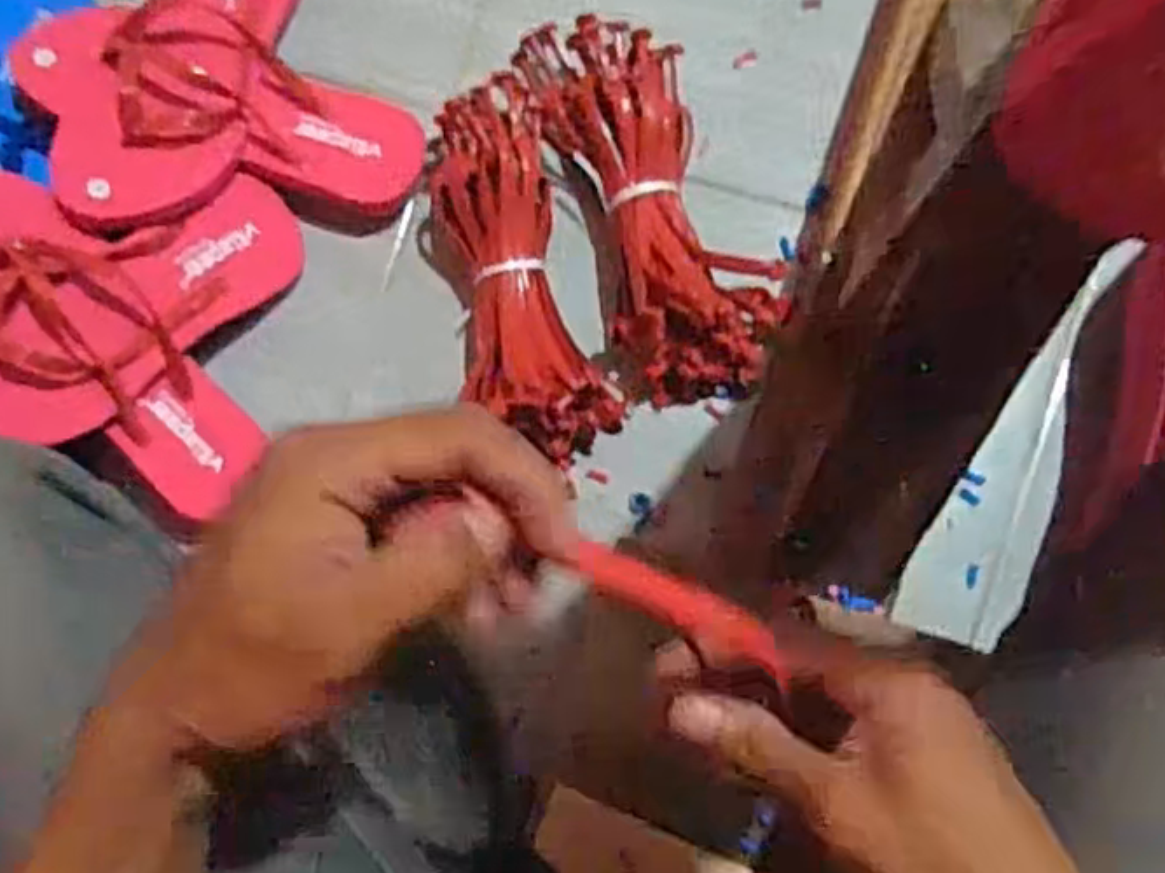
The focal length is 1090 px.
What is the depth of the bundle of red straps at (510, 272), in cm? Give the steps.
Edge pixels: (449, 99), (566, 466)
True size: about 22.2 cm
Apparent size = sqrt((566 - 449)^2 + (466 - 99)^2) = 385 px
Depth = focal length * true size / apparent size = 1090 * 22.2 / 385 = 62.9 cm
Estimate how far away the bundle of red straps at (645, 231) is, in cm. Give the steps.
Edge pixels: (596, 13), (722, 399)
True size: about 23.4 cm
Apparent size = sqrt((722 - 596)^2 + (399 - 13)^2) = 406 px
Depth = focal length * true size / apparent size = 1090 * 23.4 / 406 = 62.8 cm
